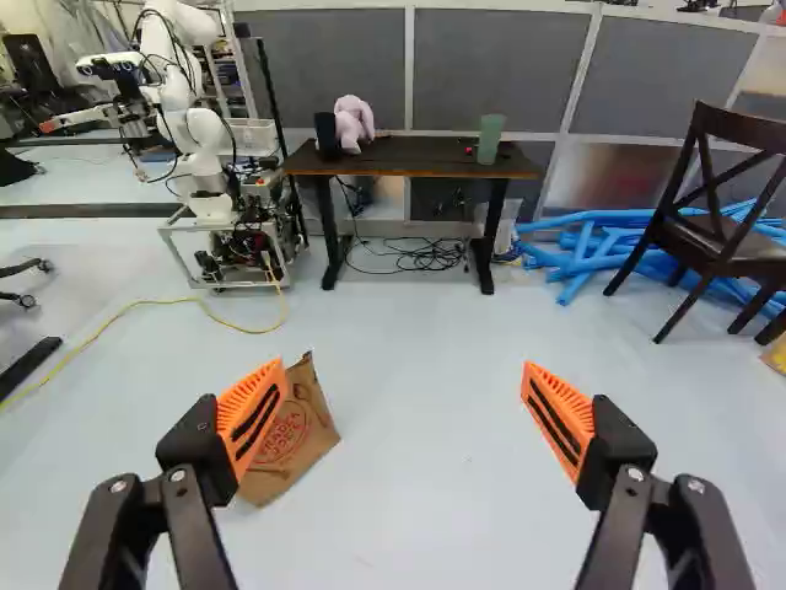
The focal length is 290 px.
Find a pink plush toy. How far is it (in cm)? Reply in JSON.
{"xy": [353, 113], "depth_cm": 131.3}
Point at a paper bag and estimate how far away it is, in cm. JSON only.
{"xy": [301, 435], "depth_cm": 89.7}
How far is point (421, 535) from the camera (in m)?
0.804
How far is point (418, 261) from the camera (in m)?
1.828
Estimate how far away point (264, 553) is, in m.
0.767
